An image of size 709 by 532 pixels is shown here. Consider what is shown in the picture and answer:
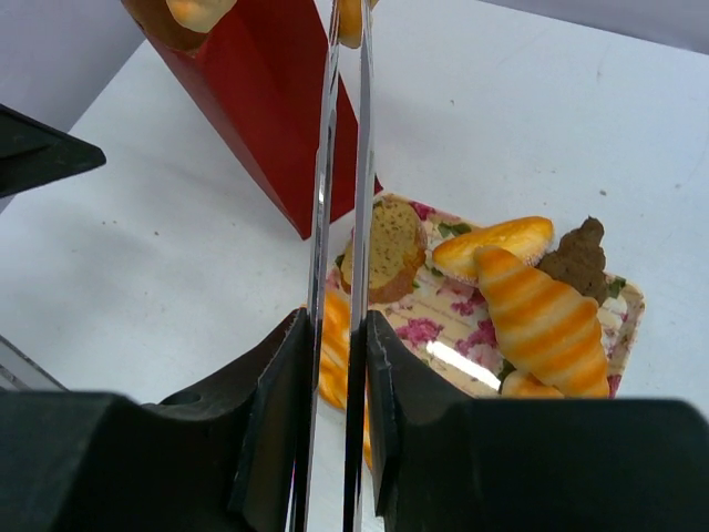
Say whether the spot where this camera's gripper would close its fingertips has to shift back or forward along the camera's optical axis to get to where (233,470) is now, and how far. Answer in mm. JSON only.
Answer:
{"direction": "back", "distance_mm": 87}

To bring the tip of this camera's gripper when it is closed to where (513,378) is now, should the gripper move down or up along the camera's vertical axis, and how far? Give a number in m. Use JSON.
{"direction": "down", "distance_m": 0.078}

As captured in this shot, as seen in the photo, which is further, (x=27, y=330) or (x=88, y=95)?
(x=88, y=95)

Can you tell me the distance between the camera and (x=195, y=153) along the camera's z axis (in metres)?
0.59

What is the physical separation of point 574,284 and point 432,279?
0.14m

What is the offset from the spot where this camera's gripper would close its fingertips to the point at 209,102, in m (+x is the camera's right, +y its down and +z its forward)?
(-0.104, -0.145, 0.178)

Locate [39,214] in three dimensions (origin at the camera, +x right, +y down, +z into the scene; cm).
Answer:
(-44.6, -8.2, 60.7)

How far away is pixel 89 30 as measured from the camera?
662 mm

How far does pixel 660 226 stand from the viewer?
44.1cm

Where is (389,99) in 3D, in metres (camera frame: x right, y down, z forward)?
(0.045, -0.224, 0.560)

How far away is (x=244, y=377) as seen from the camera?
8.8 cm

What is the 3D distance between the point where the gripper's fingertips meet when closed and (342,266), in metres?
0.31

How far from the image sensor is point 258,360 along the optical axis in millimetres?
97

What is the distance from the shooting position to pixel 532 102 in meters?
0.52

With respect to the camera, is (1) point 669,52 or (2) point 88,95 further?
(2) point 88,95

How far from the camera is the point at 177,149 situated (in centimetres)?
59.8

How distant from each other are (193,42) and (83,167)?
12.4 cm

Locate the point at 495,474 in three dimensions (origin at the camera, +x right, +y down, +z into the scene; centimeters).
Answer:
(1.0, 1.5, 3.1)

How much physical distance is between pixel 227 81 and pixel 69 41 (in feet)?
1.74

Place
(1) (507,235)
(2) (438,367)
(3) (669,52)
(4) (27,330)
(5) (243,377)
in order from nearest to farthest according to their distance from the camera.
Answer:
(5) (243,377) → (1) (507,235) → (2) (438,367) → (3) (669,52) → (4) (27,330)

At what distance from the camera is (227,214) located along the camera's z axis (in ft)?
1.79

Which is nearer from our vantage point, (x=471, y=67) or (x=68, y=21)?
(x=471, y=67)

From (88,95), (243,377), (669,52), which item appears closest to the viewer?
(243,377)

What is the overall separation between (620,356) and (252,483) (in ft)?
1.37

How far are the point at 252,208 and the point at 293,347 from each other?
1.487 ft

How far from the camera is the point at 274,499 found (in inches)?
3.64

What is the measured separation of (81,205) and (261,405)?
25.31 inches
